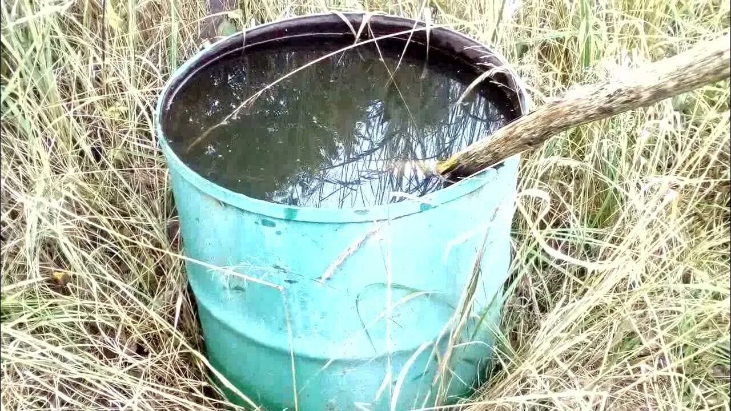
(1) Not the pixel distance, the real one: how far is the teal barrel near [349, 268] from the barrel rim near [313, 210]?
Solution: approximately 13.6 centimetres
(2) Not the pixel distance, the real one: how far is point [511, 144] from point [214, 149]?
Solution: approximately 55.4 centimetres
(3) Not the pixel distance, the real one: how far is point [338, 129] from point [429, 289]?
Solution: approximately 41.4 centimetres
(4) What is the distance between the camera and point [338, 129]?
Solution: approximately 207.2 centimetres
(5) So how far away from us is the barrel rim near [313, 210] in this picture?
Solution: approximately 167.2 centimetres
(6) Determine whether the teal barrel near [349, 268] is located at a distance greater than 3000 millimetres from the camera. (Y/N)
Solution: N
